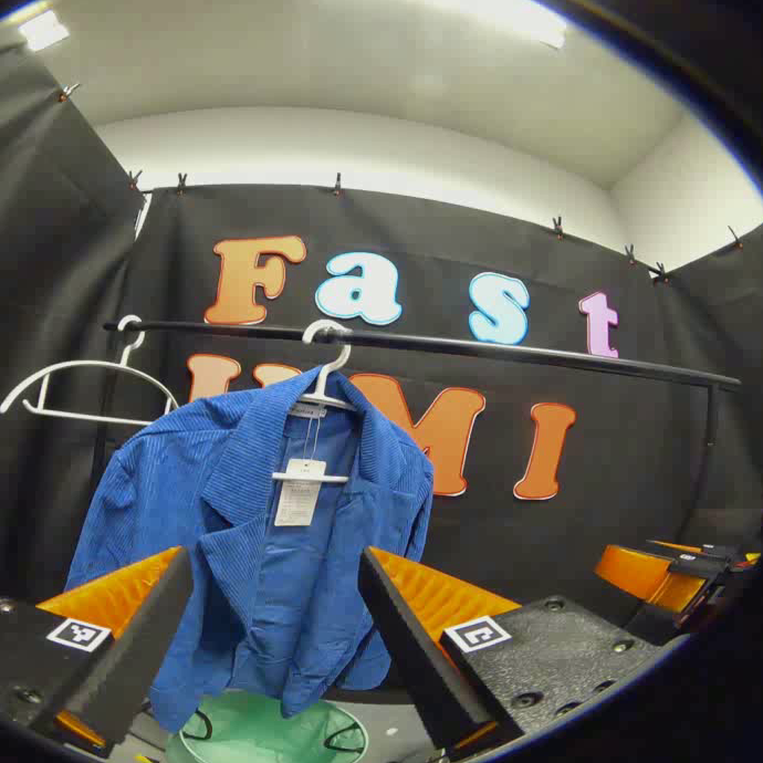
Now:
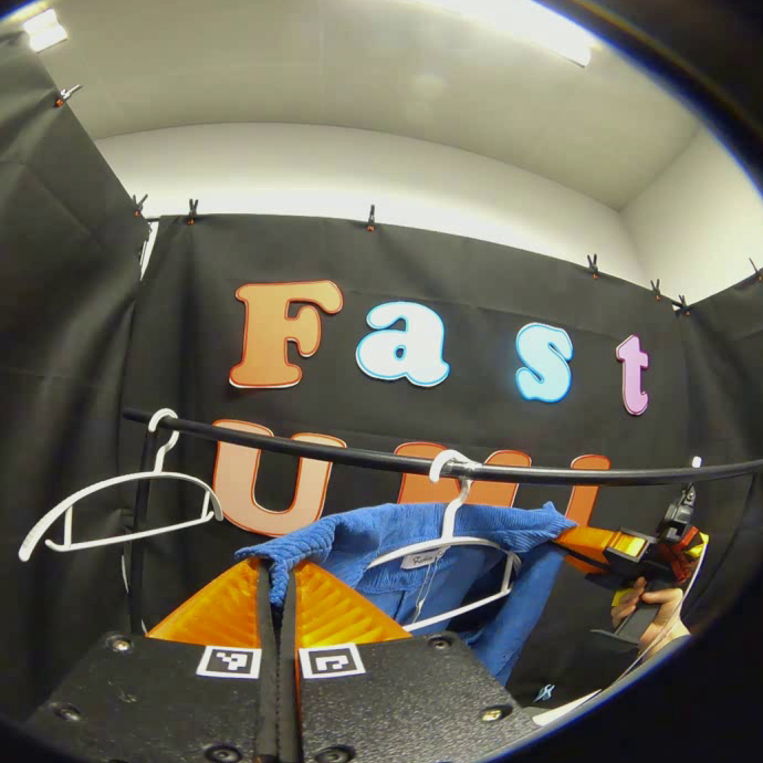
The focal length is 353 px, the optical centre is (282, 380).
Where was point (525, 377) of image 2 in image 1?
[479, 321]
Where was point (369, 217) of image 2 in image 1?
[336, 183]
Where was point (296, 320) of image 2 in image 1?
[264, 268]
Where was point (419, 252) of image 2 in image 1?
[380, 211]
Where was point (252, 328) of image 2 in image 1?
[226, 276]
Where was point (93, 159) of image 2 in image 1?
[93, 142]
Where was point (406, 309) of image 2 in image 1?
[363, 258]
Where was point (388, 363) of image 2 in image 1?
[344, 303]
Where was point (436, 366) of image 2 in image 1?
[389, 307]
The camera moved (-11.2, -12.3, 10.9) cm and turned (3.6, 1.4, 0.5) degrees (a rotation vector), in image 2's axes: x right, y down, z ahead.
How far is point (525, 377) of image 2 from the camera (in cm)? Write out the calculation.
In image 1: (479, 321)
Lens distortion: too large to triangulate
Estimated depth ≈ 73.2 cm
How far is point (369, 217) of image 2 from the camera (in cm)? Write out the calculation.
In image 1: (336, 183)
Lens distortion: too large to triangulate
Estimated depth ≈ 93.6 cm
